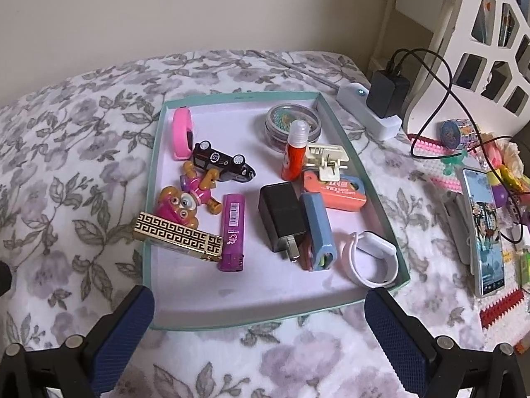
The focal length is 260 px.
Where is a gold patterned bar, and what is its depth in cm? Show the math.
Position in the image: (178, 238)
Edges: (135, 222), (221, 250)
Size in pixels = √((221 − 135)² + (250 − 222)²) = 90 px
Actual size ≈ 7.9 cm
Depth = focal length × actual size / size in pixels = 260 × 7.9 / 90 = 22.8 cm
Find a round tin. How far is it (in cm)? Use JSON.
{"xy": [279, 120], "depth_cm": 29.9}
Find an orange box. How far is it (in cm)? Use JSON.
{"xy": [335, 190], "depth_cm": 25.5}
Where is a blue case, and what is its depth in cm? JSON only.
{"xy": [319, 227], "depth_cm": 20.7}
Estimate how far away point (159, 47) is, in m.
0.463
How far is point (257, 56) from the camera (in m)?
0.472
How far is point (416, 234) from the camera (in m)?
0.259
